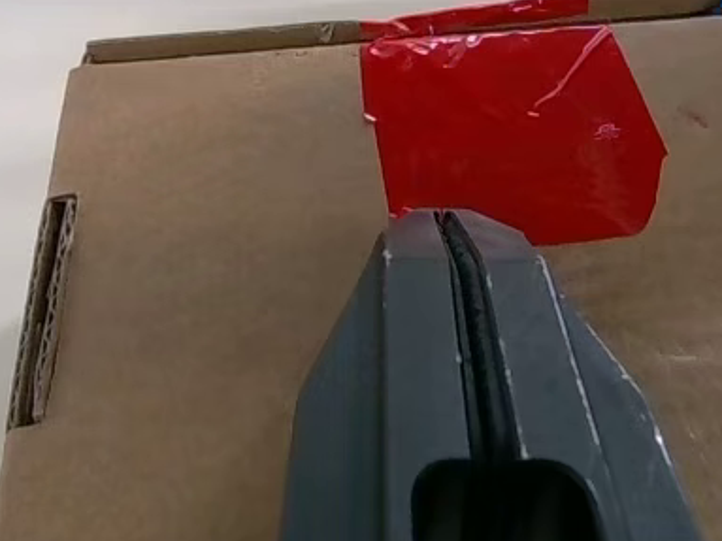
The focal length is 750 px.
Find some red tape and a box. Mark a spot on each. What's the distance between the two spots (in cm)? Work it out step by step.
Red tape: pixel (511, 129), depth ≈ 11.3 cm
Box: pixel (221, 285), depth ≈ 10.3 cm
Difference across the image ≈ 4.7 cm
Depth difference = 11.3 - 10.3 = 1.0 cm
Total distance = √(difference across the image² + depth difference²) = √(4.7² + 1.0²) = 4.8 cm
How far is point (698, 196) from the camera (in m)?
0.110
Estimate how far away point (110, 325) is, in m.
0.100
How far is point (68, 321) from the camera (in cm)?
10.0
